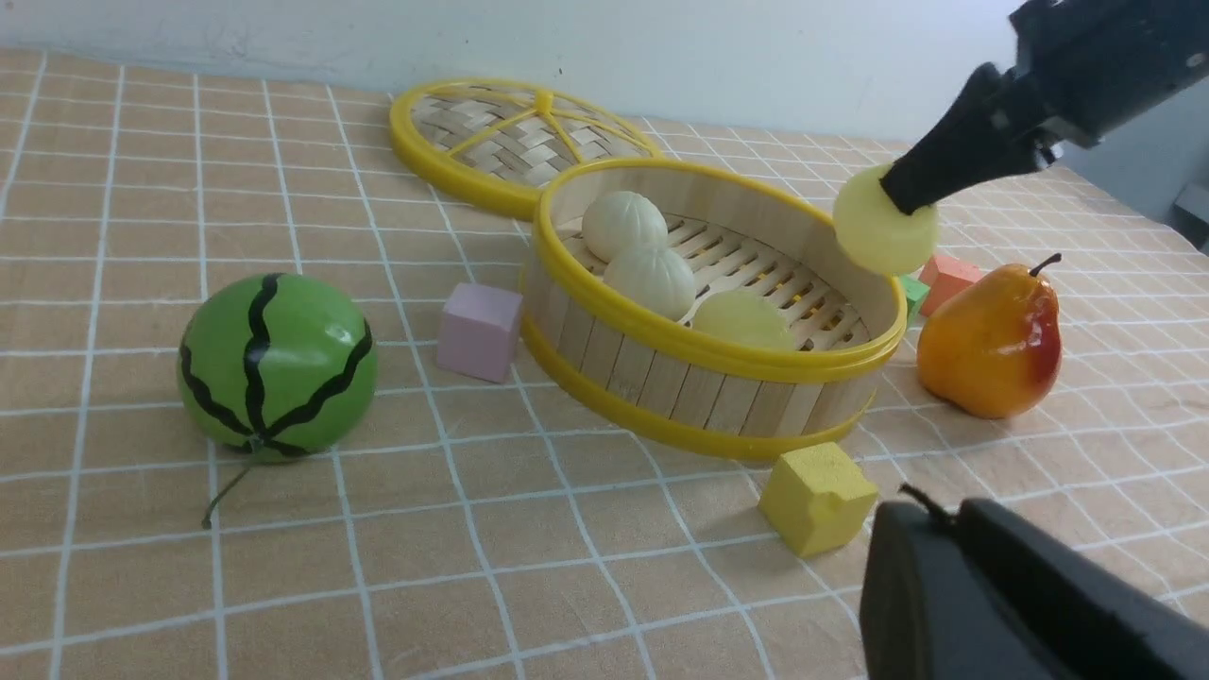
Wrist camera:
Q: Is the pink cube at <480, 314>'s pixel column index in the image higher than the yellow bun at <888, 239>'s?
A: No.
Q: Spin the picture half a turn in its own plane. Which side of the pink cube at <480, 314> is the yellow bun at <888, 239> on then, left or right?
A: Left.
